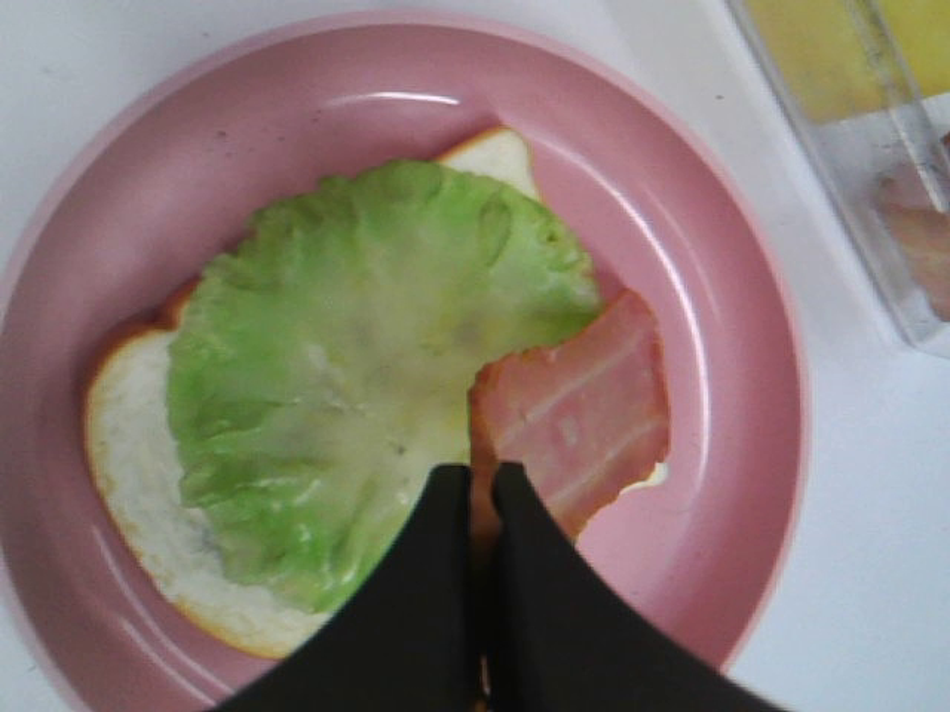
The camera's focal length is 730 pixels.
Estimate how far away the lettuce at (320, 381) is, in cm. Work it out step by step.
Real size ~ 10.4 cm
Opposite edges: (206, 512), (497, 181)
Apparent size = sqrt((497 - 206)**2 + (512 - 181)**2) = 441 px
Distance = focal length * real size / apparent size = 730 * 10.4 / 441 = 17.2 cm
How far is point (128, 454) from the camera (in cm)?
16.7
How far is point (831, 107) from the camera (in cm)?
22.1
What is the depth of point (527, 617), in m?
0.075
